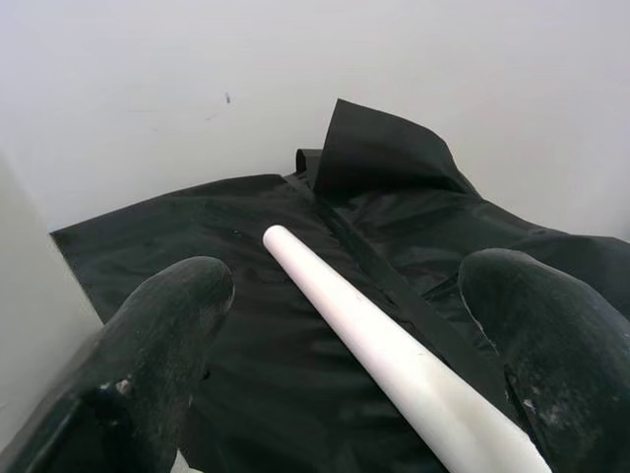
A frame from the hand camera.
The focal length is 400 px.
- Out of the point seen at (394,346) and the surface at (355,219), which is closer in?
= point seen at (394,346)
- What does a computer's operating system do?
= It manages the computer's hardware and lets other programs run on it.
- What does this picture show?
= Two dark gripper fingers reach in on either side of a smooth white rod, with black sheet material and a pale wall behind it.
- Which is closer: the surface at (459,441), the surface at (60,359)?
= surface at (60,359)
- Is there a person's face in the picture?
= No, there isn't.
- Work out how far the surface at (332,273) is from the camera's viewpoint. Answer in mm.
= 263
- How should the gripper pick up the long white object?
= Close the two fingers evenly on its opposite sides, then lift it gently so it doesn't slip or roll.
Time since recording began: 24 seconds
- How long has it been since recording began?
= 24 seconds
- Camera distance of the surface at (445,446)? Answer in mm.
= 154
